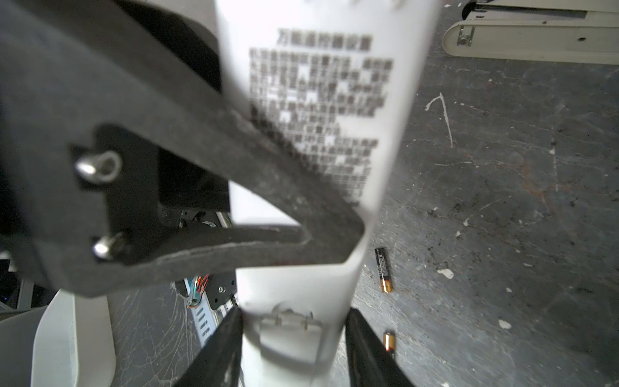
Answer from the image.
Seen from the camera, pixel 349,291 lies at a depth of 7.6cm.
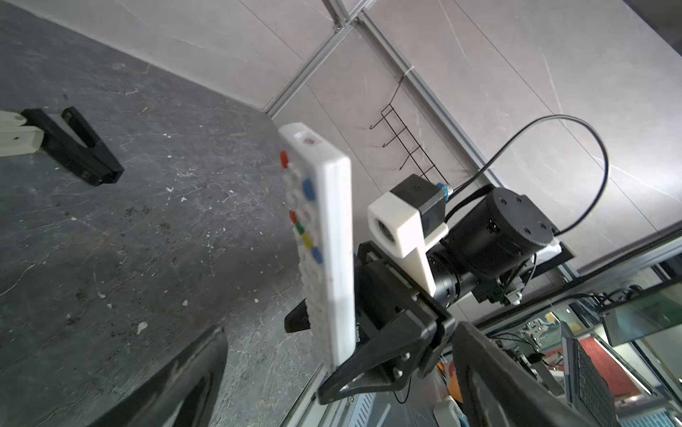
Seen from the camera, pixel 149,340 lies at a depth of 26.8cm.
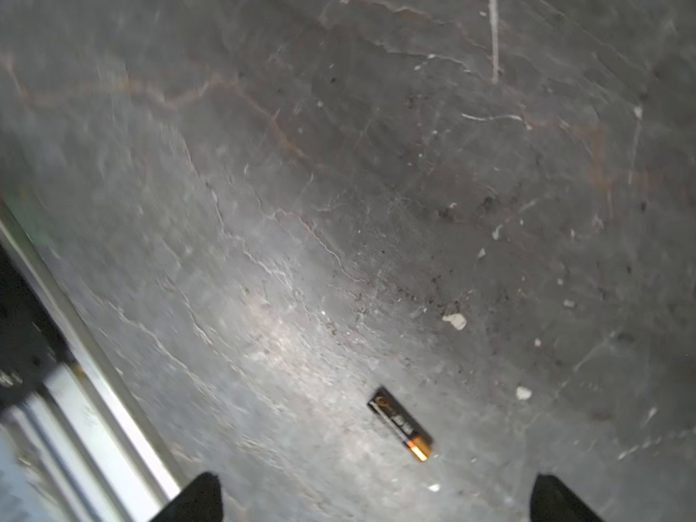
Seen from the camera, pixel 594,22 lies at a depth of 19.3cm.
